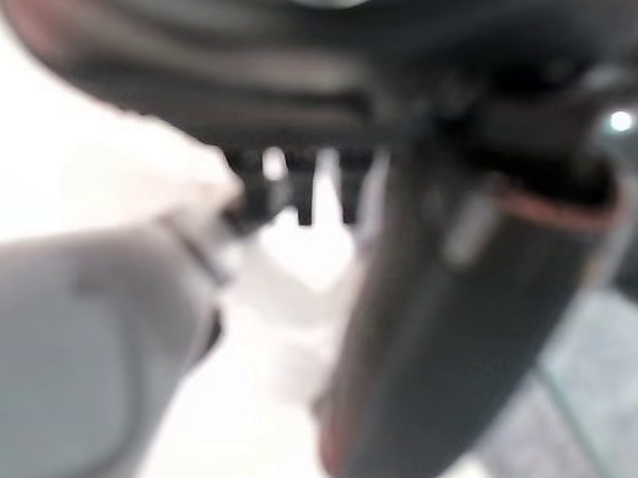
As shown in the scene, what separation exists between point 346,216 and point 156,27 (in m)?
0.127

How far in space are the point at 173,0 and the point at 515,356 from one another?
65mm

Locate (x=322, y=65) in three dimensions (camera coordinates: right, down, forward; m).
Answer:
(0.000, -0.022, 0.050)

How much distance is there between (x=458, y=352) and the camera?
0.057 m

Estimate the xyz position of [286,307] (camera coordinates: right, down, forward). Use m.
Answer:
(-0.043, 0.091, 0.493)

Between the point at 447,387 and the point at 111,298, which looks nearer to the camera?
the point at 447,387

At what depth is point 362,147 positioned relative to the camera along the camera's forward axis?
0.206 ft

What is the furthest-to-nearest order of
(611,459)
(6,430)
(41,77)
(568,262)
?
1. (611,459)
2. (41,77)
3. (6,430)
4. (568,262)

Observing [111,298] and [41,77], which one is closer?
[111,298]

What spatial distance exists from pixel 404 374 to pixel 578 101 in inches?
1.87

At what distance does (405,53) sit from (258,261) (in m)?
0.445

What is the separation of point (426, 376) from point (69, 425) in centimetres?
7.3

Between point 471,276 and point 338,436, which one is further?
point 338,436

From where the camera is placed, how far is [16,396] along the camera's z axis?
7.1 cm

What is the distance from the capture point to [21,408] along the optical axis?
2.77 inches

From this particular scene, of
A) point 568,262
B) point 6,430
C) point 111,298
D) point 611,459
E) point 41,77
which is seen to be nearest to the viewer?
point 568,262

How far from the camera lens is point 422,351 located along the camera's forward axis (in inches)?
2.30

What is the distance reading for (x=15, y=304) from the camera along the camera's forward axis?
3.28 inches

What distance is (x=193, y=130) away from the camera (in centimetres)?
6.6

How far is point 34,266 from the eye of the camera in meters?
0.095

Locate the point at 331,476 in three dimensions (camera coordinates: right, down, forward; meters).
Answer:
(0.003, 0.056, 0.085)

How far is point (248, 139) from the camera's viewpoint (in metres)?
0.066

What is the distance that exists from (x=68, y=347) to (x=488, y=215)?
3.63 inches
